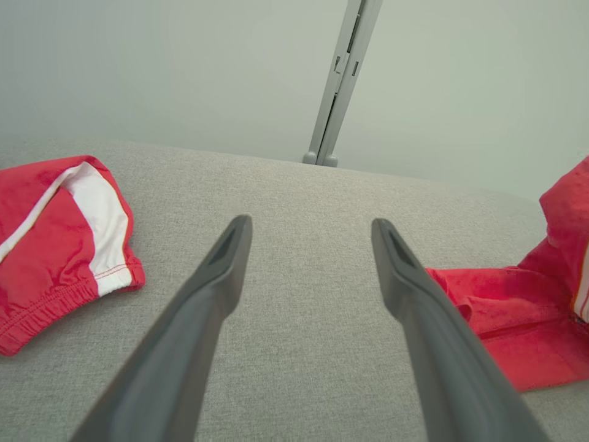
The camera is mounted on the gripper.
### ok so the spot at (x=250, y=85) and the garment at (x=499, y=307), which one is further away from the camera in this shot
I'd go with the spot at (x=250, y=85).

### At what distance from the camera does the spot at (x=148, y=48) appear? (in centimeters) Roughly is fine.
Depth: 65 cm.

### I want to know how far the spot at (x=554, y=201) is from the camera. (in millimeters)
Around 281 mm.

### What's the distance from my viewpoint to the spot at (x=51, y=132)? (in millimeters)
Close to 720 mm.

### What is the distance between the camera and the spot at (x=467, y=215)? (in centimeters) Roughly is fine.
It's 48 cm away.

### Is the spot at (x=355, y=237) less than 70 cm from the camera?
yes

